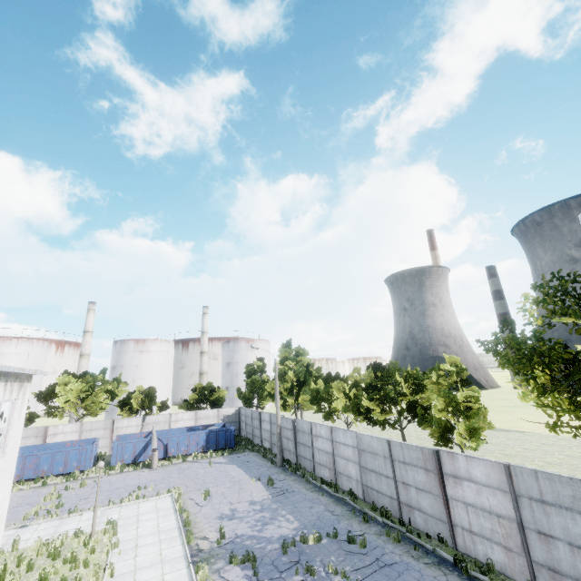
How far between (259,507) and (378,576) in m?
8.54

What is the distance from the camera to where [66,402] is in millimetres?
34625

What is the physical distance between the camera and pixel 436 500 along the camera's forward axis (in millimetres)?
12836

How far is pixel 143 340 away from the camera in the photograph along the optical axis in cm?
6378

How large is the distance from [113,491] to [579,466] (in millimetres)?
33416

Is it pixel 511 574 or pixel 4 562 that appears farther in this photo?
pixel 4 562

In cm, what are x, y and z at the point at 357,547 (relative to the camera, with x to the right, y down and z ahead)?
(286, 1104, 1246)

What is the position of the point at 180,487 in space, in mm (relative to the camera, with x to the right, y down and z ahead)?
(-7445, 13328, 19609)

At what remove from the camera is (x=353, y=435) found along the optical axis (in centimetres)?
1827

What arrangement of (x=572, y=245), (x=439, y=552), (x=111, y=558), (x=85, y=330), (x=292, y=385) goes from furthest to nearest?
(x=572, y=245), (x=85, y=330), (x=292, y=385), (x=111, y=558), (x=439, y=552)

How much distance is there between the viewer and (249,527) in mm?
14773

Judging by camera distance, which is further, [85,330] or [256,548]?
[85,330]

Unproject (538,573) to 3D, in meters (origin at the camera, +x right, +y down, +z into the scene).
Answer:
(8.11, 9.24, 9.49)

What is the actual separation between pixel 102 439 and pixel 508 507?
37875 millimetres

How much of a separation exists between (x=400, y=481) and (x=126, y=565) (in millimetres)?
12861

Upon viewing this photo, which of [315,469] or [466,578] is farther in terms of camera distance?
[315,469]

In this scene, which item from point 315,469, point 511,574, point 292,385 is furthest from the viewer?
point 292,385

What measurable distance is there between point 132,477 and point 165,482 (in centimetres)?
389

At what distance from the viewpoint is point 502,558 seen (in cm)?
1045

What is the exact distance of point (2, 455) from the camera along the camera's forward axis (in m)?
11.0

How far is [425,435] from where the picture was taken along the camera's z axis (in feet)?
109

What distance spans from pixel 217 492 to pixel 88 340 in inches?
2194

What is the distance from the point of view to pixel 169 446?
29.4 metres
